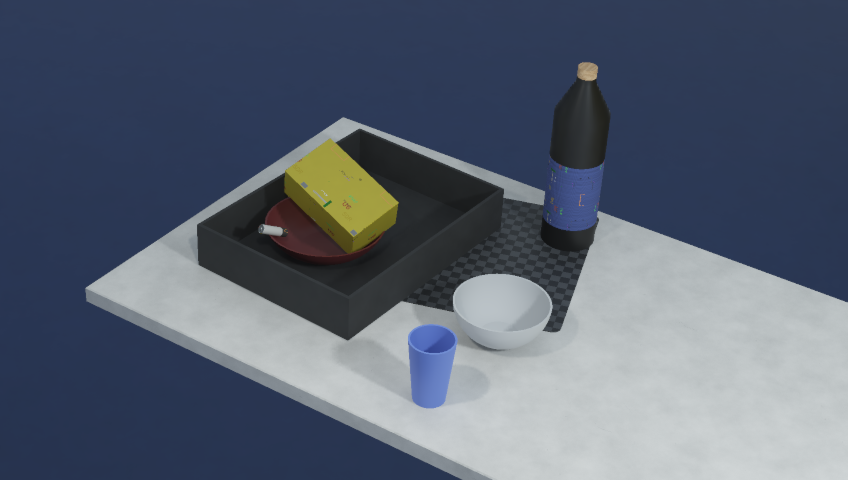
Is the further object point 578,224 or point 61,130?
point 61,130

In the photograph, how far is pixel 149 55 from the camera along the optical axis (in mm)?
4949

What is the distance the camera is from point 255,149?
4475 mm

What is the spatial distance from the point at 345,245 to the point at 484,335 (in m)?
0.300

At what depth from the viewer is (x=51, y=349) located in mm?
3632

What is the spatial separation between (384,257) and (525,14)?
3.136m

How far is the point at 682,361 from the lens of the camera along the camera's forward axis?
2191 mm

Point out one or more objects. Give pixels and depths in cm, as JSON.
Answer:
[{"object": "bowl", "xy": [501, 310], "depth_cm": 225.1}, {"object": "bottle", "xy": [576, 164], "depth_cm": 232.5}]

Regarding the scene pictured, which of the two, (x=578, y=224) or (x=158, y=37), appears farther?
(x=158, y=37)

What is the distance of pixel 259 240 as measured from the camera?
2.392 meters

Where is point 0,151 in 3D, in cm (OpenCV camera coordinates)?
(-124.5, -26.0, 439.2)

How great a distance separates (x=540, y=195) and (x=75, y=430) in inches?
54.79

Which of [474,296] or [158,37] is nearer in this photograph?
[474,296]

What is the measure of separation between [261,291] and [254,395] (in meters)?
1.303

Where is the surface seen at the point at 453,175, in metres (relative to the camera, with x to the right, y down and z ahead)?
(0.049, -0.107, 2.470)

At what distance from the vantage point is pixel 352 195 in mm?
2307

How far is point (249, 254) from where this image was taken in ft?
7.361

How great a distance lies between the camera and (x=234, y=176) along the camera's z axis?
14.240 feet
